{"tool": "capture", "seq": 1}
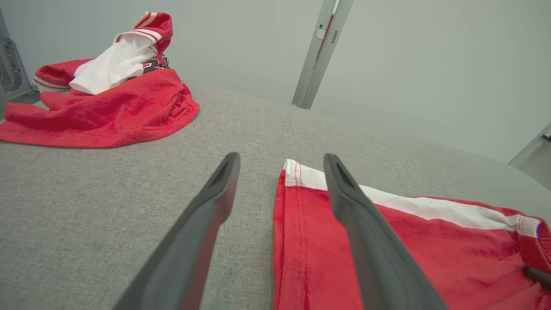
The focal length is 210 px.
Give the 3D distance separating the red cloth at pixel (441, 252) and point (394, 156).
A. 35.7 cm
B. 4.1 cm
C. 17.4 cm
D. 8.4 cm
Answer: C.
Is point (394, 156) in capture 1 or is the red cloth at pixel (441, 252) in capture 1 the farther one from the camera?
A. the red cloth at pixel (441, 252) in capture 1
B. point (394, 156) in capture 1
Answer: B.
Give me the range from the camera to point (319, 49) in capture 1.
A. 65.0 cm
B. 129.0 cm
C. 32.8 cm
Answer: A.
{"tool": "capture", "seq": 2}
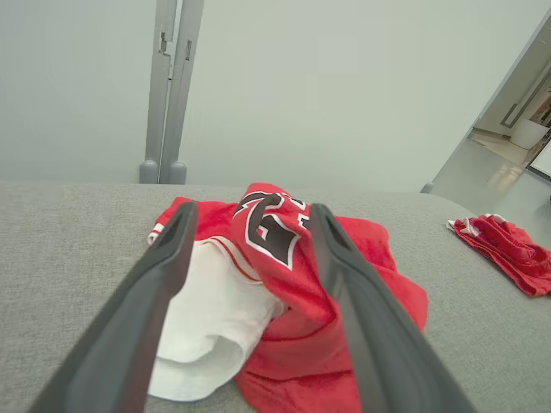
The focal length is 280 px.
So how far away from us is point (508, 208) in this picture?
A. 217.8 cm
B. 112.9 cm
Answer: A.
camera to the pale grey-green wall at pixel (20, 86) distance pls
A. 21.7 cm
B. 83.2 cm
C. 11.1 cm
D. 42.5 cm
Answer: D.
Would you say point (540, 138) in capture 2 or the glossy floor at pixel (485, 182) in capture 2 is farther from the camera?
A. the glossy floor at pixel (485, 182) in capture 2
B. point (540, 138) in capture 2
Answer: B.
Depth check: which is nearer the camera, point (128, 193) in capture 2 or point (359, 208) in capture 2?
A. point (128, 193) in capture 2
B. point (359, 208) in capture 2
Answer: A.
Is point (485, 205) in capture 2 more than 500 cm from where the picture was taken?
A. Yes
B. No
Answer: B.
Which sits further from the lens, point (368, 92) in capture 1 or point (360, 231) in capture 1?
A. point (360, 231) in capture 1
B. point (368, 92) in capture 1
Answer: B.
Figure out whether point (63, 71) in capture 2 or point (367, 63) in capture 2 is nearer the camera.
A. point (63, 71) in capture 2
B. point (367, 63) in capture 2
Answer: A.
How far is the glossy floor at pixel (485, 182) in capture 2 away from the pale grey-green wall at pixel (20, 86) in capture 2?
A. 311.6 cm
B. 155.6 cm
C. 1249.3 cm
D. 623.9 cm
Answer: A.
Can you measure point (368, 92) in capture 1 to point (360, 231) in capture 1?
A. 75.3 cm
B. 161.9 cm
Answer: A.
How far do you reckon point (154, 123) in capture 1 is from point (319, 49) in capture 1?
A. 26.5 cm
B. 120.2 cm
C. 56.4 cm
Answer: C.
